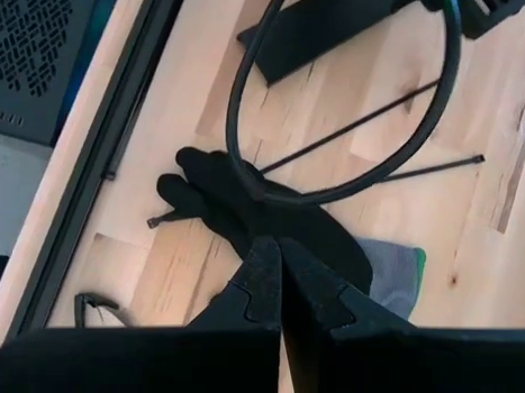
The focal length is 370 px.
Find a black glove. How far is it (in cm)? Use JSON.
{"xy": [209, 197], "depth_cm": 29.5}
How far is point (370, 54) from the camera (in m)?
0.336
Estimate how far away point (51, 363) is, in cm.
3.5
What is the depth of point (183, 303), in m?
0.298
